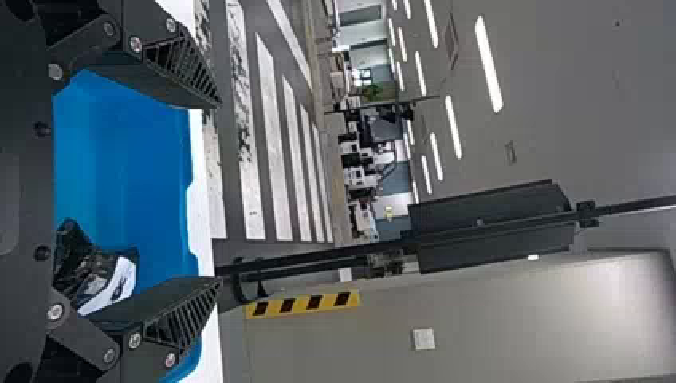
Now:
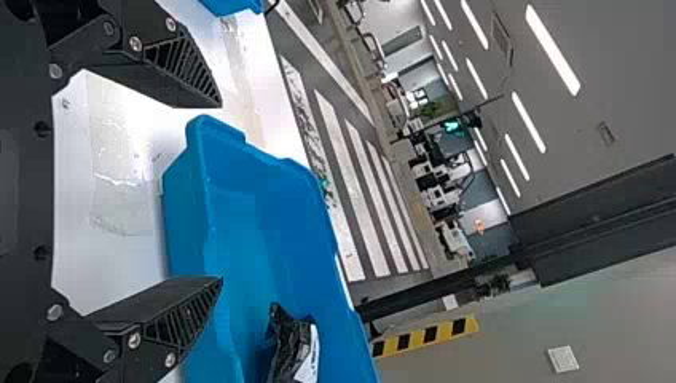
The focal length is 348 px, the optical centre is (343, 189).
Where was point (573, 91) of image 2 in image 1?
[495, 108]
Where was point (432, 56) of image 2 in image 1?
[386, 40]
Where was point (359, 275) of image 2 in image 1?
[260, 234]
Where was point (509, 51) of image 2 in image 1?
[453, 56]
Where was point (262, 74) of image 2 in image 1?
out of view
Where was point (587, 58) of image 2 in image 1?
[514, 81]
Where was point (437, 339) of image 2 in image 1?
[319, 307]
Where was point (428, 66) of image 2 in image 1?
[380, 48]
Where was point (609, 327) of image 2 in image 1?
[467, 318]
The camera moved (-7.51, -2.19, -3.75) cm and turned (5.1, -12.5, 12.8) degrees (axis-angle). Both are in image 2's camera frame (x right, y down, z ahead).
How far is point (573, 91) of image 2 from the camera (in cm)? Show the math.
Same point in image 1: (495, 108)
Lens distortion: small
With the camera's turn undone = (495, 108) rotated by (-5.1, 12.5, -12.8) degrees = (569, 88)
Disparity in x = 569 - 573 = -4 px, too small to triangulate
Depth by eye: about 406.9 cm
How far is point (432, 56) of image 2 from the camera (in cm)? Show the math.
Same point in image 1: (386, 40)
Lens distortion: small
With the camera's turn undone = (386, 40) rotated by (-5.1, 12.5, -12.8) degrees = (431, 56)
Disparity in x = 431 - 432 = -1 px, too small to triangulate
Depth by eye: about 725.5 cm
